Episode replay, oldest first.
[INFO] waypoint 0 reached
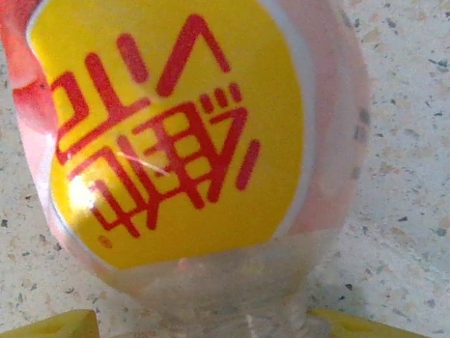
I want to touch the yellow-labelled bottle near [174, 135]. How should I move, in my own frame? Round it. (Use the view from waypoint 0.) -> Left: 0 inches, up: 2 inches, back: 1 inch.
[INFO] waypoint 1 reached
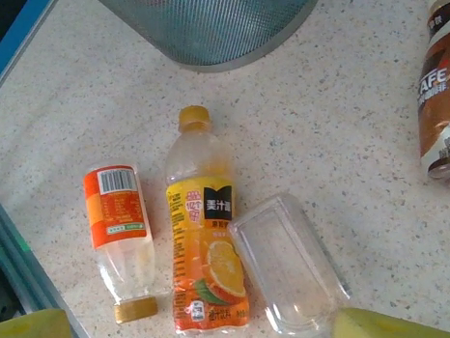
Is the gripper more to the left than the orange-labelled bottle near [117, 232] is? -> Nope.
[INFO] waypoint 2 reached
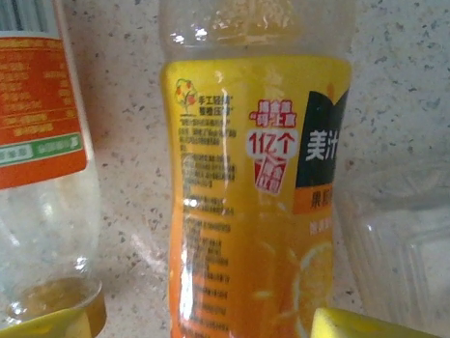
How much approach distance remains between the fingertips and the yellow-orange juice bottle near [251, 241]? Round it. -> Roughly 1 inch.
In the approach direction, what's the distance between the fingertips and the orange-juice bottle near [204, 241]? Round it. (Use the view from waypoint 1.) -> Roughly 7 inches.
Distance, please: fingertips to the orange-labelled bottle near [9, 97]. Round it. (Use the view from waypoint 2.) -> Roughly 4 inches.
